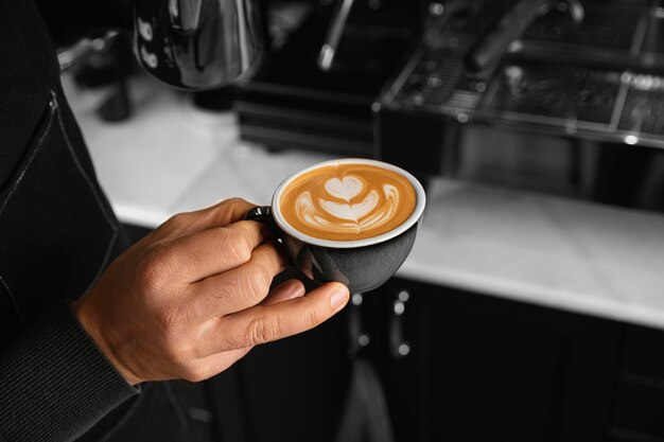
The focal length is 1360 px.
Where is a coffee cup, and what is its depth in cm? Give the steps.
Location: (347, 219)
Edge pixels: (245, 217), (419, 219)
Size in the image = √((419 - 245)² + (219 - 217)²) = 174 px
Real size ≈ 10.8 cm
Depth = focal length · real size / size in the image = 1360 · 10.8 / 174 = 84.4 cm
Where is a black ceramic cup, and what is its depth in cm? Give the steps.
Location: (347, 253)
Edge pixels: (245, 217), (411, 245)
Size in the image = √((411 - 245)² + (245 - 217)²) = 168 px
Real size ≈ 10.1 cm
Depth = focal length · real size / size in the image = 1360 · 10.1 / 168 = 81.8 cm
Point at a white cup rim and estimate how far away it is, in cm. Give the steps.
Location: (352, 242)
Edge pixels: (272, 212), (425, 200)
Size in the image = √((425 - 272)² + (212 - 200)²) = 153 px
Real size ≈ 9.4 cm
Depth = focal length · real size / size in the image = 1360 · 9.4 / 153 = 83.6 cm
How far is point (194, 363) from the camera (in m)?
0.83
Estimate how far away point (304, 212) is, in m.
0.86
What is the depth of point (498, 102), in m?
1.25
